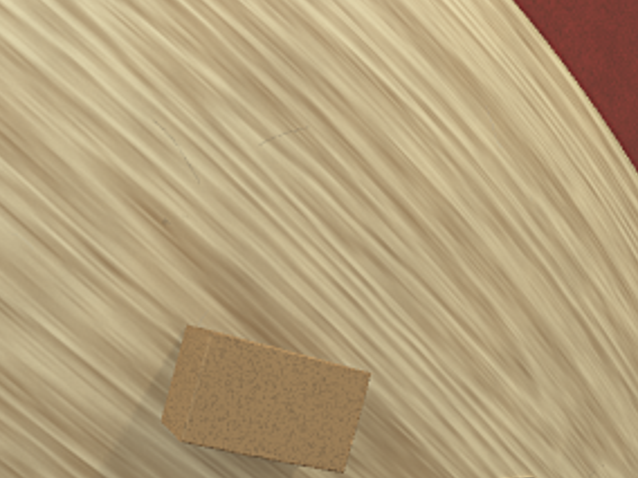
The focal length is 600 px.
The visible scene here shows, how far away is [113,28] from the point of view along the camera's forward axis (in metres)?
0.239

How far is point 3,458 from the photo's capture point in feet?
0.669

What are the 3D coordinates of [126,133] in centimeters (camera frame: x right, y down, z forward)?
(-7.8, -4.5, 23.8)

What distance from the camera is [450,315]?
0.985 ft

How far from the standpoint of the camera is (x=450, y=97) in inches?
12.32

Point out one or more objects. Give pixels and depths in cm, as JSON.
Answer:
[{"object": "box", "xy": [263, 400], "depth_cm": 21.3}]

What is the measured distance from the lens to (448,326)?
299 millimetres

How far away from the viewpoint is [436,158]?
12.00 inches

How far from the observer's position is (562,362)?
336 millimetres

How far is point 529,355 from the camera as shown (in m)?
0.323

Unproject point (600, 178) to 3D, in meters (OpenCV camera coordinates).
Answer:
(0.183, -0.042, 0.364)
